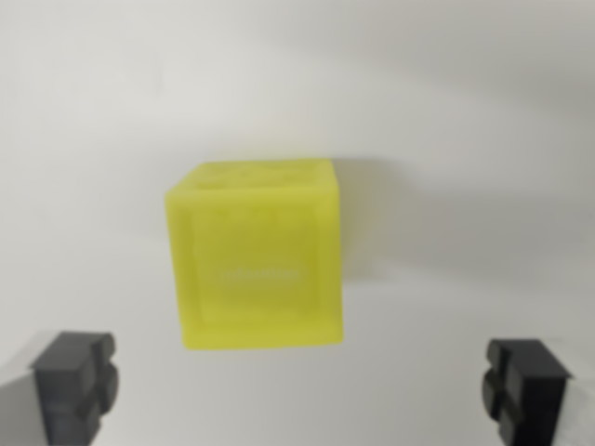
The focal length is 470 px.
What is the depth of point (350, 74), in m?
0.183
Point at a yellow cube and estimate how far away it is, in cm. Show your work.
Position in the image: (255, 239)
Edge pixels: (171, 256), (340, 252)
Apparent size = sqrt((340 - 171)^2 + (256 - 252)^2) = 169 px
Physical size ≈ 5.5 cm
Distance from the camera = focal length * physical size / apparent size = 470 * 5.5 / 169 = 15.3 cm
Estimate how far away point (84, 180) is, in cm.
19.4
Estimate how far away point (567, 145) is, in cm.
19.2
